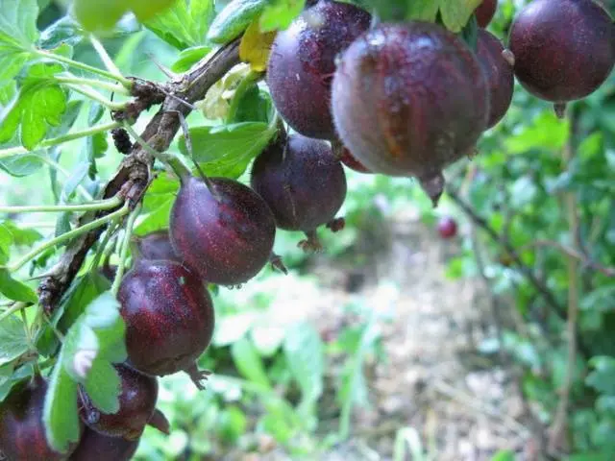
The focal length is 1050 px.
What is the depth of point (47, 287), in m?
0.202
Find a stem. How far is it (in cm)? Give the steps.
Pixel: (67, 237)
Edge pixels: (7, 268), (128, 207)
Apparent size = √((128 − 7)² + (268 − 207)²) = 136 px
Actual size ≈ 2.5 cm
Distance = focal length × actual size ÷ apparent size = 1050 × 2.5 ÷ 136 = 19.3 cm
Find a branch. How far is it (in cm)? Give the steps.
Pixel: (138, 159)
Edge pixels: (40, 303), (236, 40)
Apparent size = √((236 − 40)² + (303 − 40)²) = 328 px
Actual size ≈ 6.2 cm
Distance = focal length × actual size ÷ apparent size = 1050 × 6.2 ÷ 328 = 19.8 cm
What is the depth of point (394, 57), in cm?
15.2
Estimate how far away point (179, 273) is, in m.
0.197
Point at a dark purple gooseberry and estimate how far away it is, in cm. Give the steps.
Pixel: (410, 101)
Edge pixels: (383, 24), (435, 203)
Apparent size = √((435 − 383)² + (203 − 24)²) = 186 px
Actual size ≈ 2.7 cm
Distance = focal length × actual size ÷ apparent size = 1050 × 2.7 ÷ 186 = 15.2 cm
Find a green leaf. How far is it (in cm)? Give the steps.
Pixel: (61, 408)
Edge pixels: (61, 351), (62, 451)
Apparent size = √((62 − 61)² + (451 − 351)²) = 100 px
Actual size ≈ 1.7 cm
Distance = focal length × actual size ÷ apparent size = 1050 × 1.7 ÷ 100 = 17.9 cm
